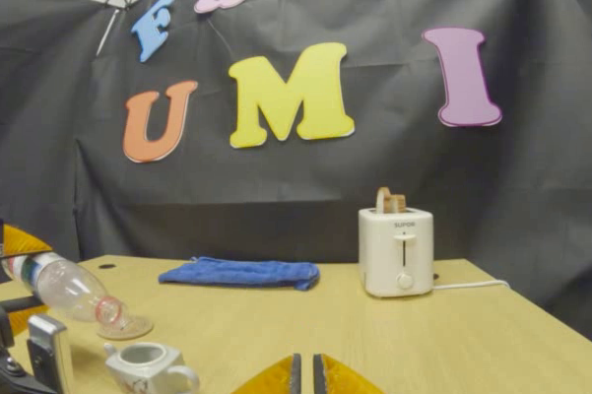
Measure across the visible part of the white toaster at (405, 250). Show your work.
Actual size ≈ 13.2 cm
Endpoints: (359, 250), (432, 250)
Size in the image = 432 - 359 = 73 px
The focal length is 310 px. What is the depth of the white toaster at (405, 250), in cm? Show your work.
Depth = focal length * actual size / size in the image = 310 * 13.2 / 73 = 56.1 cm
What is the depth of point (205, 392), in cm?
25.2
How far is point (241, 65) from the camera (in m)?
0.85
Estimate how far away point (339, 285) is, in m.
0.63
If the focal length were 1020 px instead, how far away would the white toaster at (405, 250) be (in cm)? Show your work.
Depth = focal length * actual size / size in the image = 1020 * 13.2 / 73 = 184.4 cm
